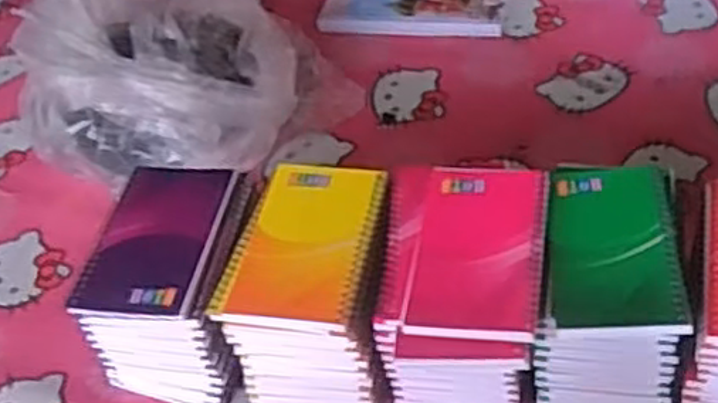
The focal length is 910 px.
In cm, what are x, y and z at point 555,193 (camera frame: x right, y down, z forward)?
(13.6, -0.6, 61.3)

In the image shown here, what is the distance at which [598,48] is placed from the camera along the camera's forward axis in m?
0.90

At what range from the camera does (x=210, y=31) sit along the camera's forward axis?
0.90 m

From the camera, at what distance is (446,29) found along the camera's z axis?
0.96 meters

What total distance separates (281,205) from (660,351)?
27.2 centimetres

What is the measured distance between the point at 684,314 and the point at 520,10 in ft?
1.66

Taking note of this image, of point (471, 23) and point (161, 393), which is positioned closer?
point (161, 393)

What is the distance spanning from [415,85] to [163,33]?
0.25 metres

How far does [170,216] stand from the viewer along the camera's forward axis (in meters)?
0.65

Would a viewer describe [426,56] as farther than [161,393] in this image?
Yes

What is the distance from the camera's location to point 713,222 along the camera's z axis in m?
0.58

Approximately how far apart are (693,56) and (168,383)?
0.58 meters

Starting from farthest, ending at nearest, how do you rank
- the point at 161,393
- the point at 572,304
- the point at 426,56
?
the point at 426,56 → the point at 161,393 → the point at 572,304

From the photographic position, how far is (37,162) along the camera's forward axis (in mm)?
925

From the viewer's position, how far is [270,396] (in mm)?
660

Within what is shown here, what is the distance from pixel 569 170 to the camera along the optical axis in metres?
0.63

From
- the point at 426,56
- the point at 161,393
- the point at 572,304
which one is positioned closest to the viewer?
the point at 572,304

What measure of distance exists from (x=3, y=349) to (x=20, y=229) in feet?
0.43

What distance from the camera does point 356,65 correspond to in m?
0.94

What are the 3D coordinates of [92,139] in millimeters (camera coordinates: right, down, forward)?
(-237, -57, 842)

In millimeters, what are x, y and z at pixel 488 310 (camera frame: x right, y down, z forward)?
(81, 66, 554)

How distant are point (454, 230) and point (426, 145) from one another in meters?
0.27
